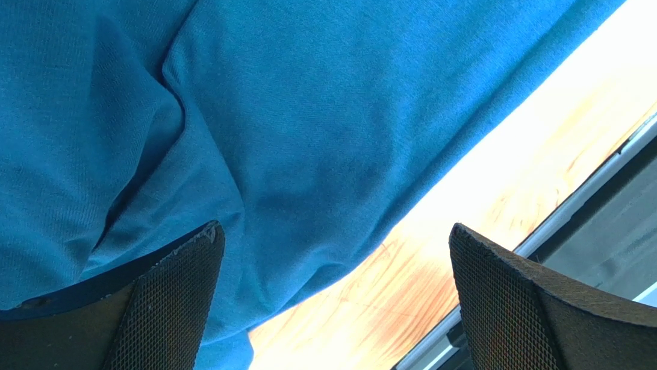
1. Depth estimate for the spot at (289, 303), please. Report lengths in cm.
21.8 centimetres
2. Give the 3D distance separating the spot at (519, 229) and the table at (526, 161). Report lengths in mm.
51 millimetres
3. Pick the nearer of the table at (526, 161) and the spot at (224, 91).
The spot at (224, 91)
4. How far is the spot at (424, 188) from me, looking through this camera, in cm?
18.6 centimetres
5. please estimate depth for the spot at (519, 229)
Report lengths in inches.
8.9 inches
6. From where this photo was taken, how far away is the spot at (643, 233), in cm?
25.0 centimetres
